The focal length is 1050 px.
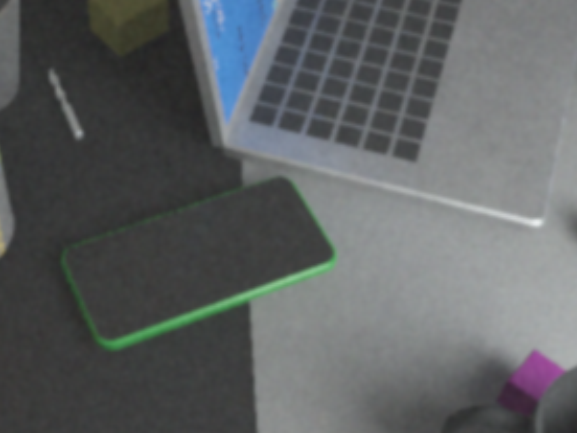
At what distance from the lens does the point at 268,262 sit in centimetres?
63.1

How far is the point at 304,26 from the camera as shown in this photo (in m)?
0.749

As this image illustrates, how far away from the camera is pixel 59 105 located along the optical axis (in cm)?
70.6

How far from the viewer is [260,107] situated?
0.700 m

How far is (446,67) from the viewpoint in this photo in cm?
73.5

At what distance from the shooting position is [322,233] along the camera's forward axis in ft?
2.123

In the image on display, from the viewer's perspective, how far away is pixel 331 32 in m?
0.747

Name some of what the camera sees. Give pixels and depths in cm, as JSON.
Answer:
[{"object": "block", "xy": [128, 13], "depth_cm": 72.0}]

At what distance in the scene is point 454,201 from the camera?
0.666 metres
